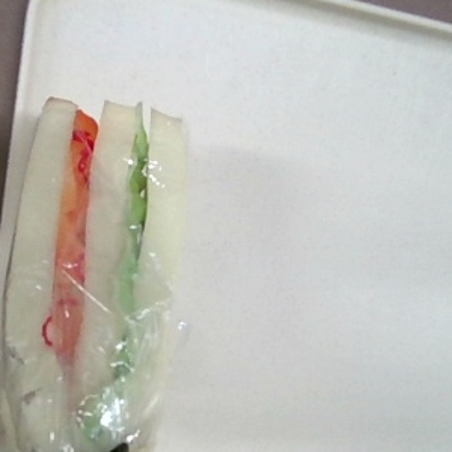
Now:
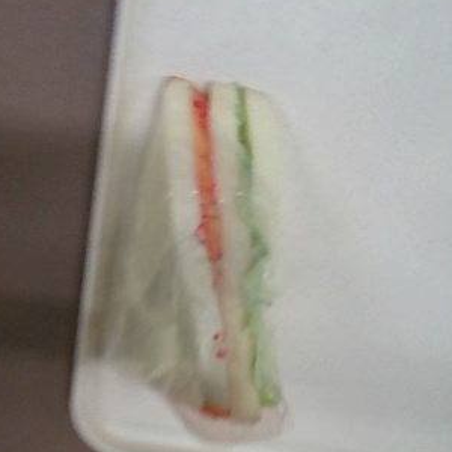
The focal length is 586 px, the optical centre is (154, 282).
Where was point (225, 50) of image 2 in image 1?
[135, 82]
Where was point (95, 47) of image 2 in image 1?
[1, 73]
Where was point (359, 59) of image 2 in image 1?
[266, 97]
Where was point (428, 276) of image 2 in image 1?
[334, 309]
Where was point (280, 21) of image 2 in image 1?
[190, 56]
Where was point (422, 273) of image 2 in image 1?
[329, 306]
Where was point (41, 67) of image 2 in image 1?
out of view
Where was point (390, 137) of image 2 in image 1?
[297, 174]
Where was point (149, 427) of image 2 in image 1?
out of view
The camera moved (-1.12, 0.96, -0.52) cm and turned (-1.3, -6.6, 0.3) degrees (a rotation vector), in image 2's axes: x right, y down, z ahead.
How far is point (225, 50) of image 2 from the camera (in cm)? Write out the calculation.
In image 1: (135, 82)
Lens distortion: small
Corrected for the turn = (135, 82) rotated by (1.3, 6.6, -0.3) degrees = (202, 66)
Disparity in x = 202 - 225 = -23 px
Pixels from centre = 202 - 154 = 48 px
Depth = (focal length · move right - pixels from centre · move ahead) / disparity = (586 · (-1.12) - 48 · (-0.52)) / (-23) = (-656.32 - (-24.96)) / (-23) = -631.36 / (-23) = 27.5 cm
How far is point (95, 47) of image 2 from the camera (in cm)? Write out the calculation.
In image 1: (1, 73)
Lens distortion: small
Corrected for the turn = (1, 73) rotated by (1.3, 6.6, -0.3) degrees = (69, 64)
Disparity in x = 69 - 95 = -26 px
Pixels from centre = 69 - 154 = -85 px
Depth = (focal length · move right - pixels from centre · move ahead) / disparity = (586 · (-1.12) - (-85) · (-0.52)) / (-26) = (-656.32 - 44.2) / (-26) = -700.52 / (-26) = 26.9 cm
